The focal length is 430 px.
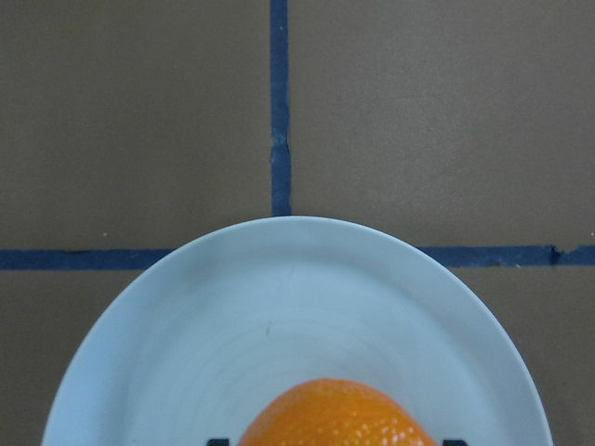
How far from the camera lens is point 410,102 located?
0.22m

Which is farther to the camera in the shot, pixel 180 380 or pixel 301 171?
pixel 301 171

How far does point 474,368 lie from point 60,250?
18.9 centimetres

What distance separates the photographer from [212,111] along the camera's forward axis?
8.66 inches

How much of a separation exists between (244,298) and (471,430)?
4.18 inches

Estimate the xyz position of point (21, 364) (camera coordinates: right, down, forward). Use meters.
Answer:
(-0.120, 0.062, 0.185)

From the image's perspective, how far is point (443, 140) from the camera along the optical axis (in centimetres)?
21.4

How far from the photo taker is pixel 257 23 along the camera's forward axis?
0.23 metres

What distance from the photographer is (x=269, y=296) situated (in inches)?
7.32

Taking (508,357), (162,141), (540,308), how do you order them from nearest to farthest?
(508,357) < (540,308) < (162,141)

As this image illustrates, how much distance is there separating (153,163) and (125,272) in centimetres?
5.5

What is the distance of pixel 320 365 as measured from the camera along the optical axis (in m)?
0.18

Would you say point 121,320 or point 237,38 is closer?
point 121,320

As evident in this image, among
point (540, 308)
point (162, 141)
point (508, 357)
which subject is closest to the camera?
point (508, 357)

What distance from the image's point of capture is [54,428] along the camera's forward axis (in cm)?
15.9

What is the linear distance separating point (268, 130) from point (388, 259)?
0.09m

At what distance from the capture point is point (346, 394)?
0.16 metres

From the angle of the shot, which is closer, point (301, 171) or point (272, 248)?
point (272, 248)

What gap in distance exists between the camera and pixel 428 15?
237mm

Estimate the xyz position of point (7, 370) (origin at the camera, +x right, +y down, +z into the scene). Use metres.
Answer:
(-0.125, 0.064, 0.184)

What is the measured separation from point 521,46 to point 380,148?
0.323 feet

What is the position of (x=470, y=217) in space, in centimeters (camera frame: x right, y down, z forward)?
(8.1, -0.2, 20.3)

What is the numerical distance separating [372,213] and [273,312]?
6.6cm
